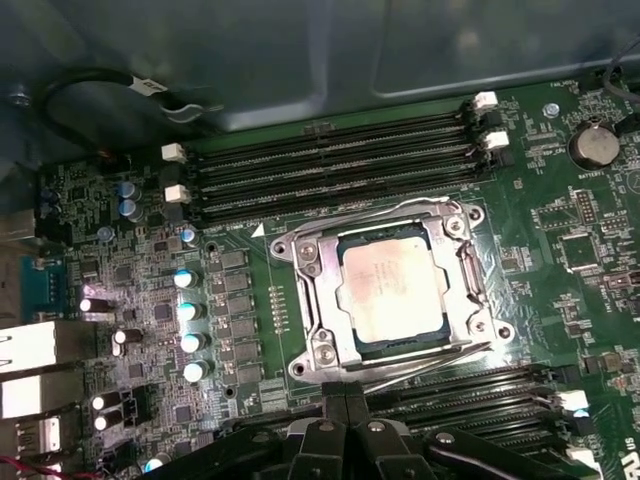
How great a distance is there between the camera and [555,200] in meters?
0.191

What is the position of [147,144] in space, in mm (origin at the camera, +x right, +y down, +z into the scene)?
(-85, -50, 197)

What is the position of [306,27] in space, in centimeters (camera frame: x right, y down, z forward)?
(-0.4, -7.8, 14.3)

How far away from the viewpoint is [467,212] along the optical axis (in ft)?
0.618

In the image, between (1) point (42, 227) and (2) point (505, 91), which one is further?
(2) point (505, 91)

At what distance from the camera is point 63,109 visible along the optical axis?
15.5 centimetres

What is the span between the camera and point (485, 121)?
182mm

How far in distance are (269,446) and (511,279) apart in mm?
136

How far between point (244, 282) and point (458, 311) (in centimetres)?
9.6

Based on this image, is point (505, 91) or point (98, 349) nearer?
point (98, 349)

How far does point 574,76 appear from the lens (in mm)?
203

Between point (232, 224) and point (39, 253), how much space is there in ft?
0.302

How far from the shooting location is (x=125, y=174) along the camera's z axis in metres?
0.196

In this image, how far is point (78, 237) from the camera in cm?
19.0

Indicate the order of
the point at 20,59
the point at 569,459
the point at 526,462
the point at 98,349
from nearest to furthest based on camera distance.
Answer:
the point at 526,462 < the point at 20,59 < the point at 569,459 < the point at 98,349

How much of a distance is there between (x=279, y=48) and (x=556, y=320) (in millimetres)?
168

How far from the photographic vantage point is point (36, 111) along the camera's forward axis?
0.485ft
